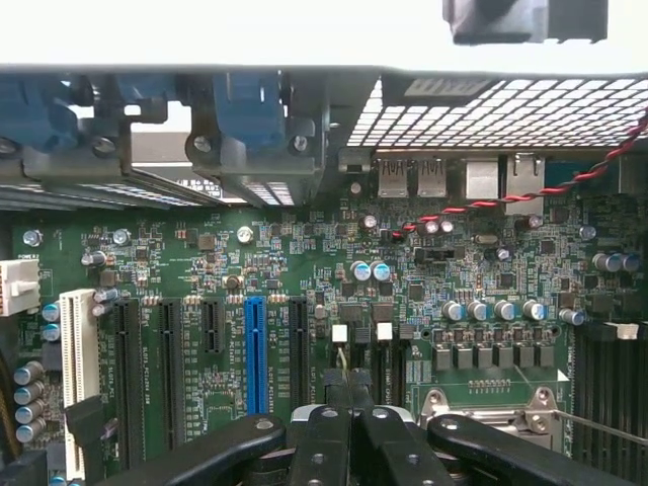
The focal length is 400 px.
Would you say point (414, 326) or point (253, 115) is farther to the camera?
point (414, 326)

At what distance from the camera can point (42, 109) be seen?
70 mm

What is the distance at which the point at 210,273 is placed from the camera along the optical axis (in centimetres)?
19.1

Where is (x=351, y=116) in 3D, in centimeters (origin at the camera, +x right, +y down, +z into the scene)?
(0.8, -3.8, 11.4)

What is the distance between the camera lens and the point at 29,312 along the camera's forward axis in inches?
7.31

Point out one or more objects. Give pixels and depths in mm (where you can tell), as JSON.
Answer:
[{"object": "motherboard", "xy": [304, 274], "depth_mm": 194}, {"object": "twisted red-and-black wire", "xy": [487, 203]}]

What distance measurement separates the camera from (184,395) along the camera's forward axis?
0.638 feet

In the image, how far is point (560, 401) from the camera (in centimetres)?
20.2

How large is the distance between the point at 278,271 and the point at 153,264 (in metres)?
0.060

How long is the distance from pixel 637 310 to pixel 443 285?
99 mm

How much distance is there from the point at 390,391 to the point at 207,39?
0.186m

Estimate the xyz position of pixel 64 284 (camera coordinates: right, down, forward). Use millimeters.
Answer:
(-124, 17, 189)

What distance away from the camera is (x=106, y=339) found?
19.1 centimetres

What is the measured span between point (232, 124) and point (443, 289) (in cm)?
15.2

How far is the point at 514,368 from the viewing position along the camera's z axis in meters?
0.200

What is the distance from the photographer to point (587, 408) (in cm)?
20.1
